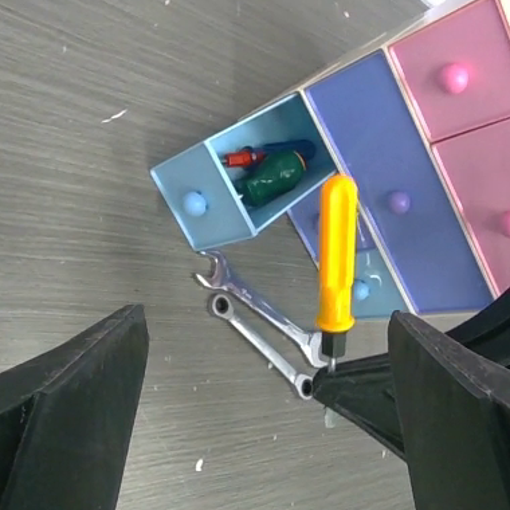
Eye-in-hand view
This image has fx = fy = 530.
Relative to my fingertips, how far to the side is the orange-handled screwdriver @ (x=337, y=219)? Round it.
Answer:
Just about 3 cm right.
Is the purple-blue drawer @ (x=359, y=102) on the gripper's right or left side?
Answer:
Right, I think.
How far is the orange-handled screwdriver @ (x=337, y=219) from where the picture was taken? Round it.
Answer:
Around 24 cm.
Report the depth value at the purple-blue drawer @ (x=359, y=102). Round it.
Answer:
I'd say 39 cm.
